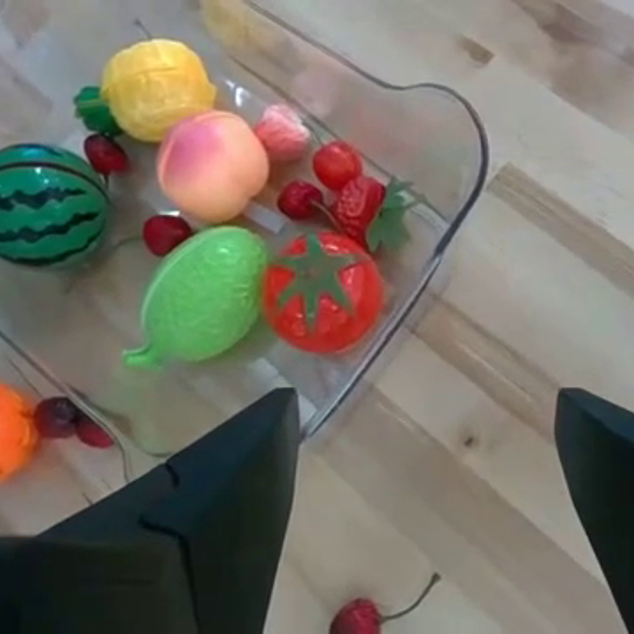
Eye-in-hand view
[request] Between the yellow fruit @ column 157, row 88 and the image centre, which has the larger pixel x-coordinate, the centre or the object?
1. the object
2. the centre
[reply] 2. the centre
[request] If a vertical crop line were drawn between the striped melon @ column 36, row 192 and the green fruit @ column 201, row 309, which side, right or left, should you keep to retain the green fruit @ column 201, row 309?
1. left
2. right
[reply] 2. right
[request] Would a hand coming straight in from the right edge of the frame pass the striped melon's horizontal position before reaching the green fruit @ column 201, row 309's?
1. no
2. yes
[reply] 1. no
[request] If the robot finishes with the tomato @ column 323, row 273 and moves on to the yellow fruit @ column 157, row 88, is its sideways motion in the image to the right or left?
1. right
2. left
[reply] 2. left
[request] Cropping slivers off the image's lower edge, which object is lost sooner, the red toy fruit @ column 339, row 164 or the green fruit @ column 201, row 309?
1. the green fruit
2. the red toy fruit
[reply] 1. the green fruit
